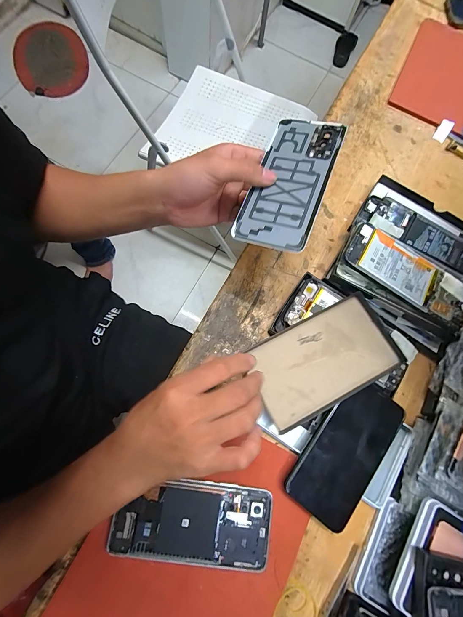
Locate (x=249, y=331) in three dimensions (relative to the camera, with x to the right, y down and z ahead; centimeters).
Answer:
(2.3, 3.0, 36.5)

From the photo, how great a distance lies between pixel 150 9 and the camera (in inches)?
43.97

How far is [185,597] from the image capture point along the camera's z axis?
283 mm

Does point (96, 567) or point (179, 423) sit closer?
point (179, 423)

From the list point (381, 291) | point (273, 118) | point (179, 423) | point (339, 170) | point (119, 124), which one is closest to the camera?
point (179, 423)

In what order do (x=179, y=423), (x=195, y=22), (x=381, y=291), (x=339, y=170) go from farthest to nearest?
(x=195, y=22), (x=339, y=170), (x=381, y=291), (x=179, y=423)

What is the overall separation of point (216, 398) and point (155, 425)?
0.184 ft

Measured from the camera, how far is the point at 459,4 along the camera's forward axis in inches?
21.82

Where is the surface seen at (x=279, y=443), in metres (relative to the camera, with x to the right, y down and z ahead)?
(0.056, 0.159, 0.333)

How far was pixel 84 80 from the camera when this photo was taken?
3.973 feet

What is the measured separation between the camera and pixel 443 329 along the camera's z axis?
1.150 ft

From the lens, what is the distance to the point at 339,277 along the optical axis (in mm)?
365

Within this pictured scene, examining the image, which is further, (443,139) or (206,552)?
(443,139)

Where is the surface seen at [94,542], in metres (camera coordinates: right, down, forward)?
(-0.139, 0.237, 0.286)

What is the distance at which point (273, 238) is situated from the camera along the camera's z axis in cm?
27.0

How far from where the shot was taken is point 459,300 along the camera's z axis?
0.351 m

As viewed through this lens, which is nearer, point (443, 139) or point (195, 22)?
point (443, 139)

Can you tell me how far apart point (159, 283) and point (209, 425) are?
91.6 cm

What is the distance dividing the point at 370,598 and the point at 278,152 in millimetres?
472

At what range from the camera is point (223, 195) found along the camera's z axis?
0.325 m

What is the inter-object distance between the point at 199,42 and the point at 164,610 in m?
1.541

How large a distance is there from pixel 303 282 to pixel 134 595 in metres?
0.386

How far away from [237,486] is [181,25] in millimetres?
1502
